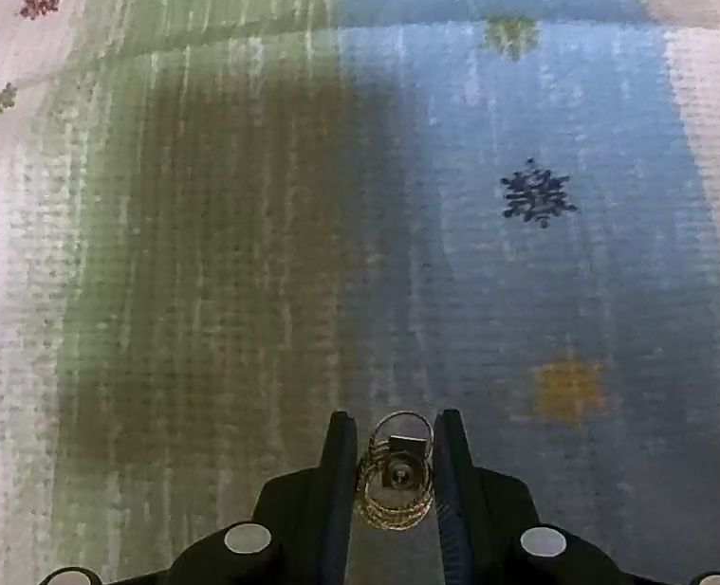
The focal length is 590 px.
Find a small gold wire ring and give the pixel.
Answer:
(396, 487)

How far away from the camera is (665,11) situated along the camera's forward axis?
18.9cm

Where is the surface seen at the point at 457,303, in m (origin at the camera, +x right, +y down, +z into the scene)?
(0.027, 0.003, 0.159)

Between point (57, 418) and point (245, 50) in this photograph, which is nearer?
point (57, 418)

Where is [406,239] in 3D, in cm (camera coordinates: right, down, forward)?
(1.3, -1.5, 16.6)

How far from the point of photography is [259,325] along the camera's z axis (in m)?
0.16

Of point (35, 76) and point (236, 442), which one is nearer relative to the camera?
point (236, 442)

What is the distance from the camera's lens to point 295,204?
0.557 feet

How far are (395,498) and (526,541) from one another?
0.154 ft

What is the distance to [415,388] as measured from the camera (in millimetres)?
152

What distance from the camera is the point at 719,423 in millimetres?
145

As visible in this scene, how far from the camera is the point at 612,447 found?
0.478 feet

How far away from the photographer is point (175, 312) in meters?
0.16

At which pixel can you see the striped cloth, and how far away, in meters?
(242, 137), 0.176 meters

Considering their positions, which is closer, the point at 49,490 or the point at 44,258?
the point at 49,490

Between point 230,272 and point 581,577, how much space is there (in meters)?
0.13

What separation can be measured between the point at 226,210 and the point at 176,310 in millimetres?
33

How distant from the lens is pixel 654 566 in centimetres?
13.4

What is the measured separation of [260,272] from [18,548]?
109 mm
